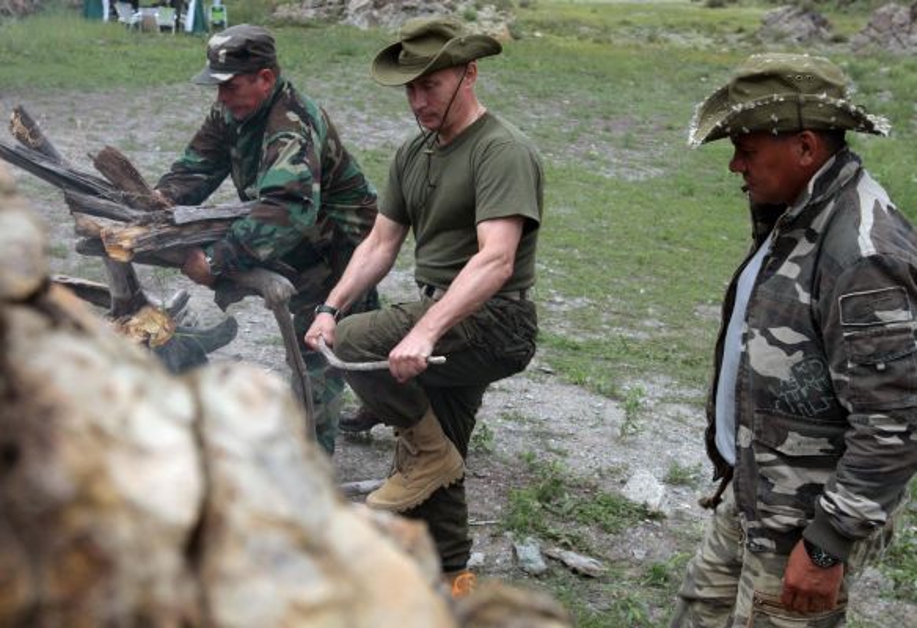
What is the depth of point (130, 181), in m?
5.48
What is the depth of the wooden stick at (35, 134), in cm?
553.5
